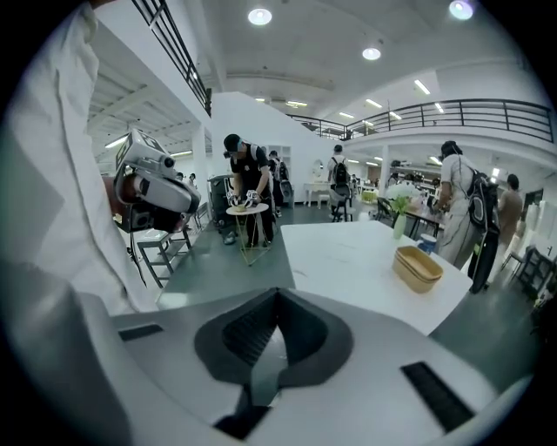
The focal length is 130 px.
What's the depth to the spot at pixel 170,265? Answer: Somewhere near 131.5 cm.
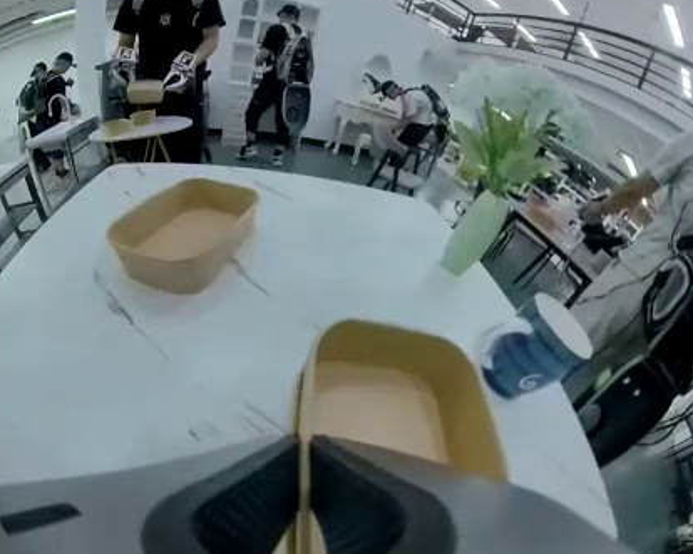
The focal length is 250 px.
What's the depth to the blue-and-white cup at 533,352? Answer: Somewhere near 18.9 cm.
